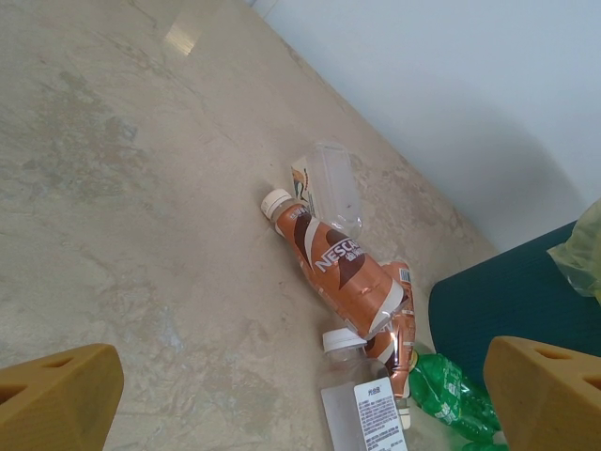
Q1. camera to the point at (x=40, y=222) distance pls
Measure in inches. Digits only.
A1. 9.5

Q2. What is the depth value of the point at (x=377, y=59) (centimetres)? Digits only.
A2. 59.5

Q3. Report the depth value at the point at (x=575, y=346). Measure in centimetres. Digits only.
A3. 36.7

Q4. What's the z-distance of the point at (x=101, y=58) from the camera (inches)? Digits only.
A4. 13.0

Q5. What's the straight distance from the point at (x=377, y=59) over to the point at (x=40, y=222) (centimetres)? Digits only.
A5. 53.6

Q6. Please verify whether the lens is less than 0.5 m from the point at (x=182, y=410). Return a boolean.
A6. True

